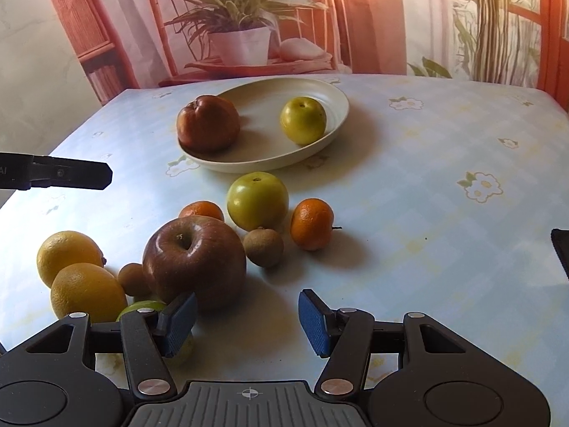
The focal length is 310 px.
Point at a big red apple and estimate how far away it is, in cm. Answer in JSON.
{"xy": [194, 260], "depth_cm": 17.1}
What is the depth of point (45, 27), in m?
0.732
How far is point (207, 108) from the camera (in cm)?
30.1
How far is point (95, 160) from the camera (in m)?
0.425
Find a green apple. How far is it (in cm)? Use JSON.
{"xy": [303, 120], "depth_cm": 27.6}
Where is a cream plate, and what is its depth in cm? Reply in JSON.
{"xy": [338, 98], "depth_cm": 32.1}
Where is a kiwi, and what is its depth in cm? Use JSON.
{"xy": [262, 246], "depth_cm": 20.5}
